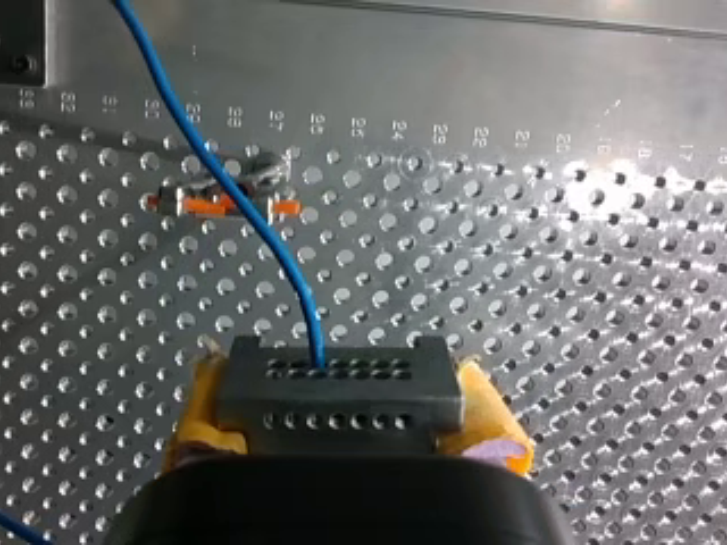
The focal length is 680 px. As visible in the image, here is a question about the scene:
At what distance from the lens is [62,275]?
342mm

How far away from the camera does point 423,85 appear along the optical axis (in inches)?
13.08

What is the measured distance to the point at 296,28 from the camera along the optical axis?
324mm

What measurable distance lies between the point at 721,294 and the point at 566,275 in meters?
0.080

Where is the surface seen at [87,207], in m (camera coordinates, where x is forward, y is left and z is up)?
(0.334, 0.137, 0.032)

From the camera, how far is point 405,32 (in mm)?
327

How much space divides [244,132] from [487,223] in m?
0.128

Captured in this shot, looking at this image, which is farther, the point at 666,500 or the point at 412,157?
the point at 666,500

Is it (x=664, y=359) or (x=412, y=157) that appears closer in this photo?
(x=412, y=157)

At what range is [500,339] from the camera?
35.9 cm

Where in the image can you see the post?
(264, 173)

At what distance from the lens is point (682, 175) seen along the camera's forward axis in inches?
13.68

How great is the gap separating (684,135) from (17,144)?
1.062ft

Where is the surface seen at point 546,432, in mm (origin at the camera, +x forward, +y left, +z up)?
(371, -98, -86)

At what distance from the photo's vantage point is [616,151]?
1.126 ft

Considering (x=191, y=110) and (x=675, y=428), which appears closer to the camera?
(x=191, y=110)

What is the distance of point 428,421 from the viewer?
11.6 cm

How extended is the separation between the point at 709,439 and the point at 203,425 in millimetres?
343
